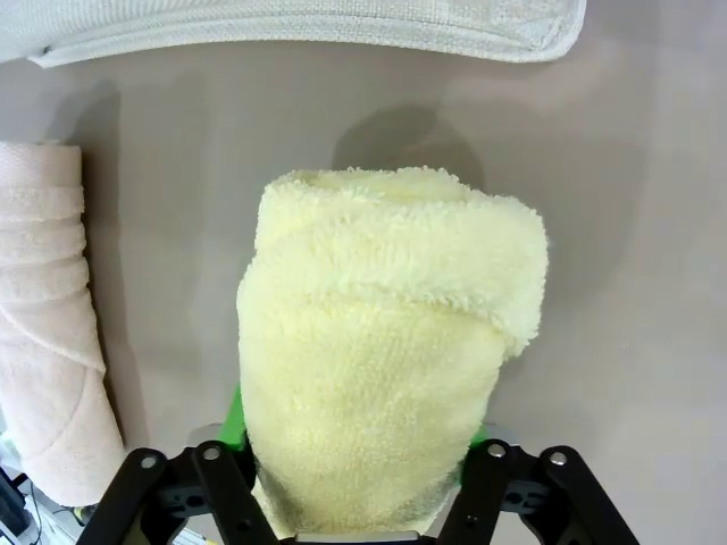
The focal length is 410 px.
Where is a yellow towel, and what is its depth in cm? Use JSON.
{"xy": [386, 340], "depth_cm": 8.2}
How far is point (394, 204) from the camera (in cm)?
8.1
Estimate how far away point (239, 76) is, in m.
0.141
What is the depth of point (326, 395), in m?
0.087
